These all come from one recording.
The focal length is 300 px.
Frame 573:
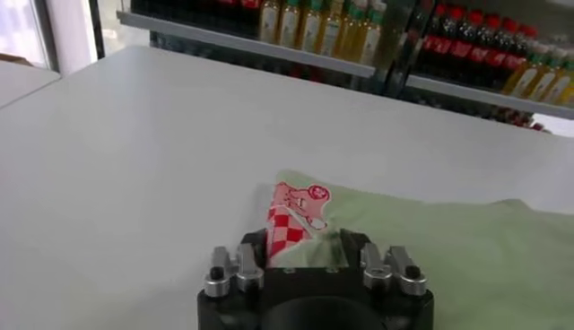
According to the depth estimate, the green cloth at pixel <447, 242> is 27.0 cm from the camera.
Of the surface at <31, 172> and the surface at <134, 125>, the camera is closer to the surface at <31, 172>.
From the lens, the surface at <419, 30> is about 89.9 cm away.
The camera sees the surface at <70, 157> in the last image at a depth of 26.5 cm.
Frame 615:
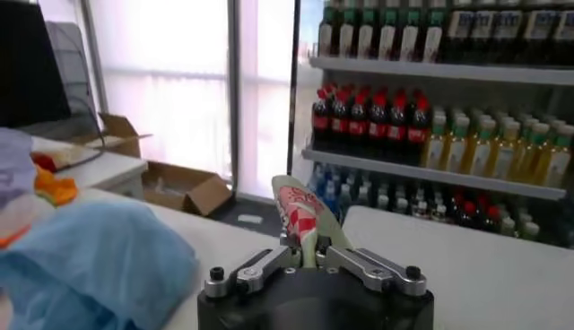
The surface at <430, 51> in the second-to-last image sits 104.8 cm from the camera.
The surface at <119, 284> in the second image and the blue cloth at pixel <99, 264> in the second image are 3.2 cm apart.
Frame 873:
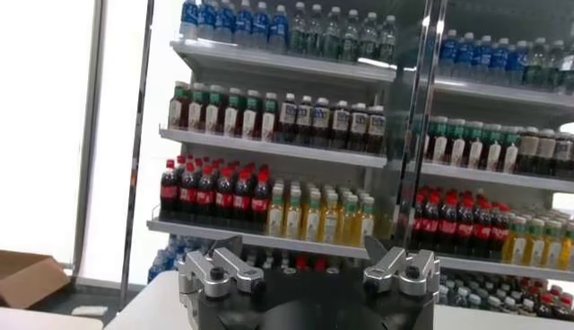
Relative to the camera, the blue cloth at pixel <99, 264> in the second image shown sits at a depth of 31.9 cm.
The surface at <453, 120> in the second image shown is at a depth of 103.3 cm.
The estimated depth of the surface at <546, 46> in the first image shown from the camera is 106.9 cm.
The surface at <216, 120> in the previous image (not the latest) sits 206.2 cm from the camera.
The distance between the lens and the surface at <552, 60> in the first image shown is 107.2 cm.
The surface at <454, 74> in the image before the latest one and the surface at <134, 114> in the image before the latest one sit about 217.3 cm from each other.
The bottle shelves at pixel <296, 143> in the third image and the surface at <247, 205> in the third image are 30.4 cm apart.
